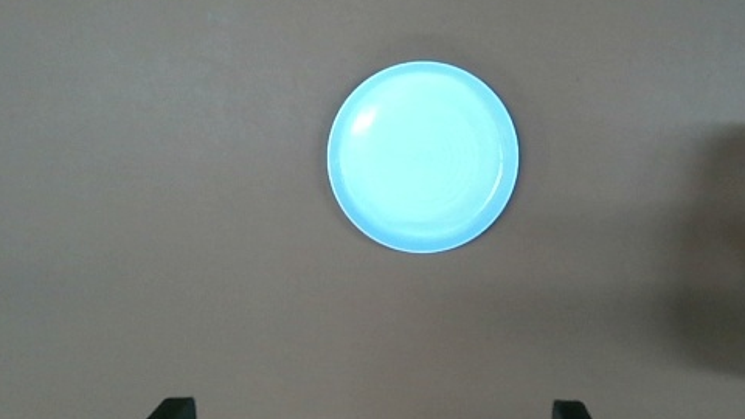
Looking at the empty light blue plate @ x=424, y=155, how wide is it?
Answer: 18.8 centimeters
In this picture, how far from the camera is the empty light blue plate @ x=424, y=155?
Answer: 59.8 centimeters
